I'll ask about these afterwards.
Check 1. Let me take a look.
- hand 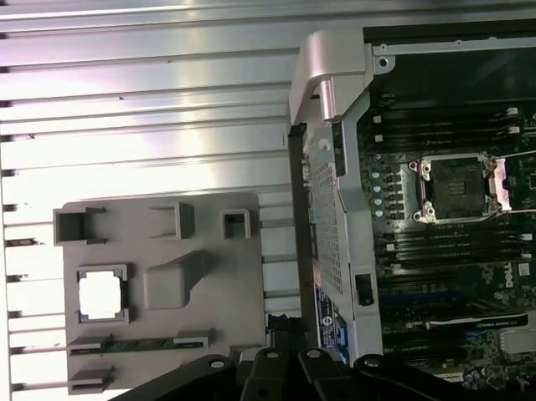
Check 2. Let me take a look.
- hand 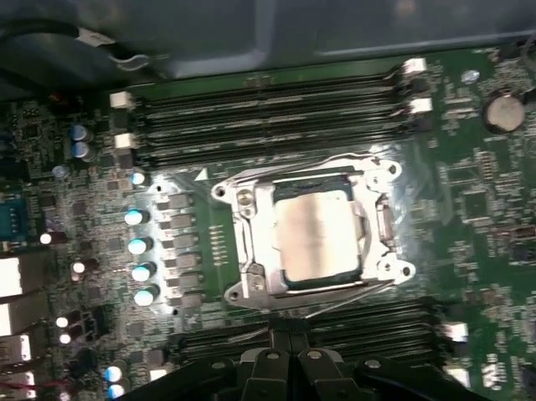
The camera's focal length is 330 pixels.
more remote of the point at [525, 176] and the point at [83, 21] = the point at [525, 176]
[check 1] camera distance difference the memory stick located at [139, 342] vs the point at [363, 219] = 146 millimetres
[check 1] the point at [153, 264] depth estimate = 364 millimetres
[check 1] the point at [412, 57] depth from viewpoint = 218 millimetres
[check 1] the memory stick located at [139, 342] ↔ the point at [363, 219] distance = 283 millimetres
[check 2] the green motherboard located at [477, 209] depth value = 185 millimetres
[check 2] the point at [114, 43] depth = 142 millimetres
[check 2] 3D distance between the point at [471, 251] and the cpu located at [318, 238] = 90 millimetres
